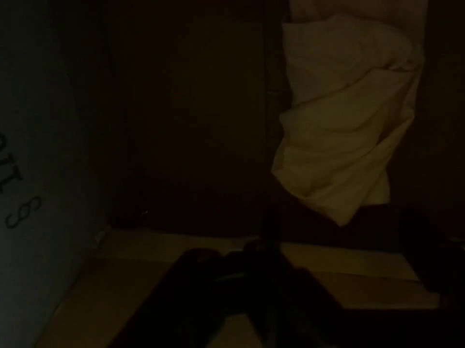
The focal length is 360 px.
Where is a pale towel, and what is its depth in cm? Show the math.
Pixel: (348, 111)
Edges: (291, 106), (414, 115)
Apparent span = sqrt((414 - 291)^2 + (115 - 106)^2) = 123 px
Physical span: about 11.4 cm
Depth = focal length * physical span / apparent span = 360 * 11.4 / 123 = 33.4 cm
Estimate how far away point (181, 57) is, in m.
0.35
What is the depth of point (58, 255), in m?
0.32
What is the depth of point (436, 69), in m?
0.33
